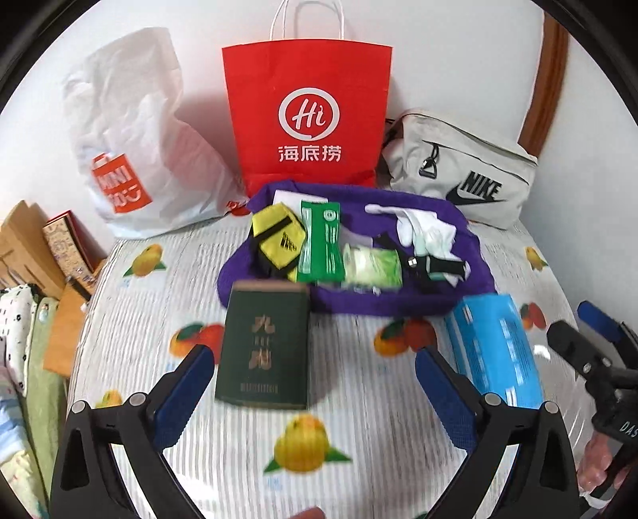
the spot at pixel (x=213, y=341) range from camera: 264 millimetres
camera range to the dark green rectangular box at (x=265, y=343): 202 millimetres
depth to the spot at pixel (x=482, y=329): 217 millimetres
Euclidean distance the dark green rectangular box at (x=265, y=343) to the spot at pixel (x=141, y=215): 280 millimetres
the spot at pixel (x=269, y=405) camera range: 173 millimetres
